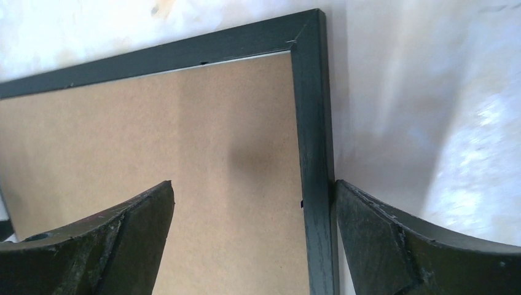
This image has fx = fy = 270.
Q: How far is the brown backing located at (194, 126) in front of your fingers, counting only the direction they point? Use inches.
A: 1.9 inches
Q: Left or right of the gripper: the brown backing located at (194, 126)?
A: left
